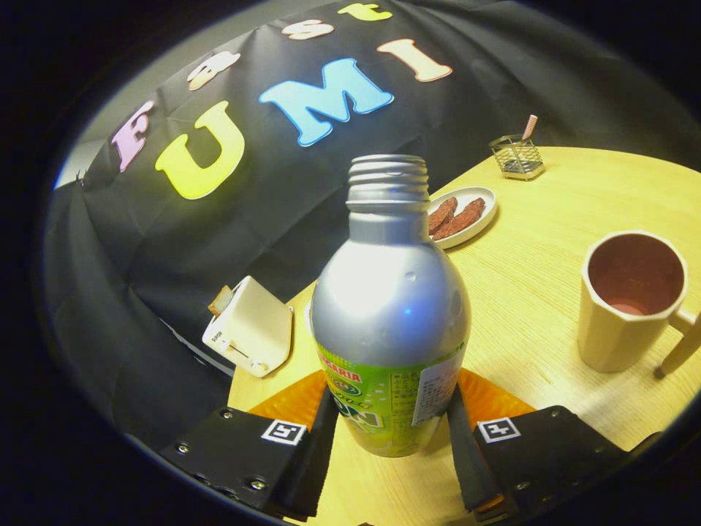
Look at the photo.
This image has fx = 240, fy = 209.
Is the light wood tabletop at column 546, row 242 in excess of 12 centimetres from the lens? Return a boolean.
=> true
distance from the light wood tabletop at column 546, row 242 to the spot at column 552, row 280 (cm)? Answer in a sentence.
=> The light wood tabletop at column 546, row 242 and the spot at column 552, row 280 are 8.5 centimetres apart.
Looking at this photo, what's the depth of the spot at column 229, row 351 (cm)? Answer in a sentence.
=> Relative to the camera, the spot at column 229, row 351 sits at a depth of 37.0 centimetres.
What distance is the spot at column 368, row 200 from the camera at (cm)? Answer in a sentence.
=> The spot at column 368, row 200 is at a depth of 7.8 centimetres.
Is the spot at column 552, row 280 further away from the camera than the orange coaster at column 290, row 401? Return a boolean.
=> true
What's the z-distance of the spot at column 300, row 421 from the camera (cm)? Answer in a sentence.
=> The z-distance from the camera to the spot at column 300, row 421 is 8.2 centimetres.
